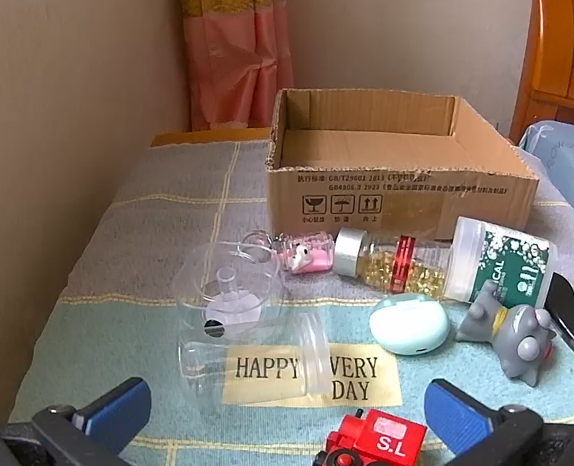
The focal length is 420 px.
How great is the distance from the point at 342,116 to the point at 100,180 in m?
0.346

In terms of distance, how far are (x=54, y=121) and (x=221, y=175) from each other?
21.5 cm

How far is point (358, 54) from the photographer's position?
113.7 centimetres

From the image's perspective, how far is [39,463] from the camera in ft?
0.246

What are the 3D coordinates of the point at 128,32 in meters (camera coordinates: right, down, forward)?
(-0.259, -0.339, 0.605)

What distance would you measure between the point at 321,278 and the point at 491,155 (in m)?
0.258

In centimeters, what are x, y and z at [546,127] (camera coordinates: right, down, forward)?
(68.7, -30.3, 94.5)

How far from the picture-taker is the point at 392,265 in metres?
0.310

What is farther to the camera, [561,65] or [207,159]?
[561,65]

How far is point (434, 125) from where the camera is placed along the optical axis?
0.555 m

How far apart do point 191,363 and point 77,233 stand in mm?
301

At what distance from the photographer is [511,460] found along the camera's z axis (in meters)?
0.065

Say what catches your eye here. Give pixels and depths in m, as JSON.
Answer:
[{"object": "box", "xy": [398, 198], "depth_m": 0.349}, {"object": "red train", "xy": [372, 454], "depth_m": 0.182}]

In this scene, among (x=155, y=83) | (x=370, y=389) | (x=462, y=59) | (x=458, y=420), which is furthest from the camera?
(x=462, y=59)

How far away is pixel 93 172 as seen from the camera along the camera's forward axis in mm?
530

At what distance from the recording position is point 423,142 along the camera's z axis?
535 mm

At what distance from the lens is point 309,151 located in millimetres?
502

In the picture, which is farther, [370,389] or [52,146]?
[52,146]
